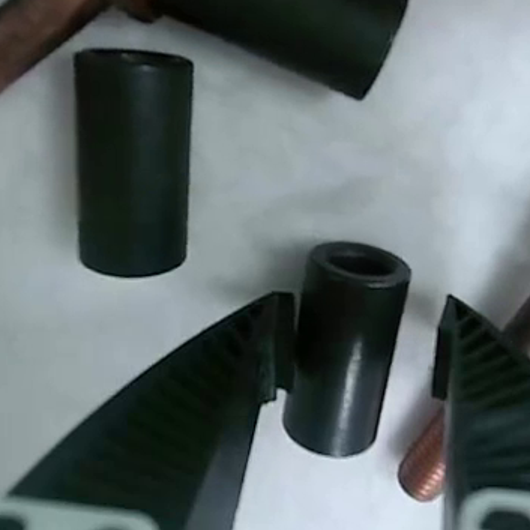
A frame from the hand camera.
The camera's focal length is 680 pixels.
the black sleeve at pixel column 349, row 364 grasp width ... 1.7 centimeters
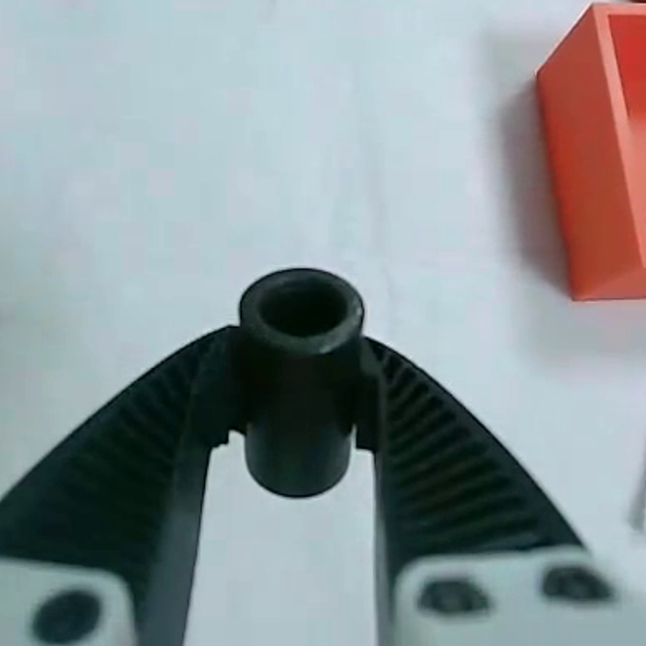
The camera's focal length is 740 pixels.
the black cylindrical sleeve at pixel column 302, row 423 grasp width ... 2.1 centimeters
